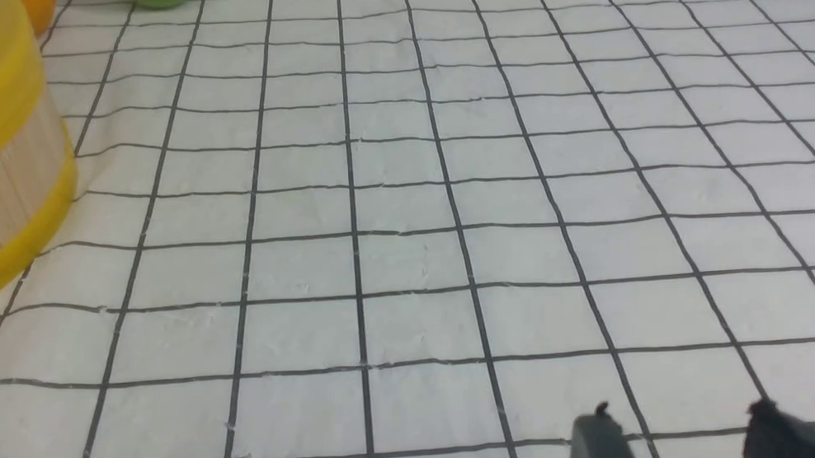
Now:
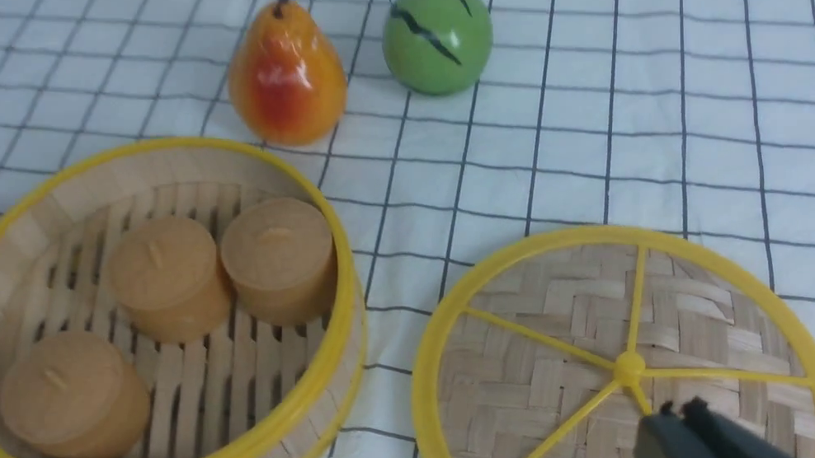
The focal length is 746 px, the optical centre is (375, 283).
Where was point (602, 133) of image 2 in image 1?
[329, 16]
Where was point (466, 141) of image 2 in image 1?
[193, 33]
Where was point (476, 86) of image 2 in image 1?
[202, 1]
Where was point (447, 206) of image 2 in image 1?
[173, 73]
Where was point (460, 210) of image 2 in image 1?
[188, 75]
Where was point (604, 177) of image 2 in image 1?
[333, 42]
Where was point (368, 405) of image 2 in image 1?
[76, 226]
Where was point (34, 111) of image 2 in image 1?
out of view
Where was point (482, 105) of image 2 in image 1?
[209, 12]
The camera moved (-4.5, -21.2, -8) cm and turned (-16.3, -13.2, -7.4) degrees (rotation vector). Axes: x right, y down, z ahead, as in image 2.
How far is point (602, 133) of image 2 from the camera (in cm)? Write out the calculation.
Match in image 1: (329, 16)
Lens distortion: small
Without the rotation = (329, 16) rotated by (16.3, 13.2, 7.4) degrees = (567, -260)
Shift in y = -260 - 133 = -393 px
Pixels from centre = -260 - 283 = -543 px
Depth = (focal length * move down - pixels from centre * move ahead) / shift = (746 * (-21.2) - (-543) * (-8)) / (-393) = (-15815.2 - 4344) / (-393) = -20159.2 / (-393) = 51.3 cm
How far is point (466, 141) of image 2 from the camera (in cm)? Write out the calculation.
Match in image 1: (193, 33)
Lens distortion: small
Without the rotation = (193, 33) rotated by (16.3, 13.2, 7.4) degrees = (407, -239)
Shift in y = -239 - 141 = -380 px
Pixels from centre = -239 - 283 = -522 px
Depth = (focal length * move down - pixels from centre * move ahead) / shift = (746 * (-21.2) - (-522) * (-8)) / (-380) = (-15815.2 - 4176) / (-380) = -19991.2 / (-380) = 52.6 cm
